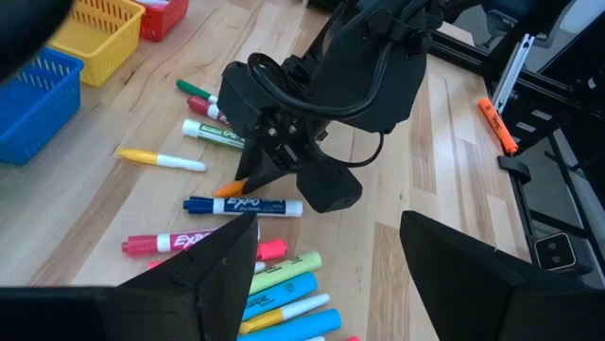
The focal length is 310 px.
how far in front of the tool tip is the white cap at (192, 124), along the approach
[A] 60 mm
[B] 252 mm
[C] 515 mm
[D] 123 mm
[B] 252 mm
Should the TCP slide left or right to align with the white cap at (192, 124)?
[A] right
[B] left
[B] left
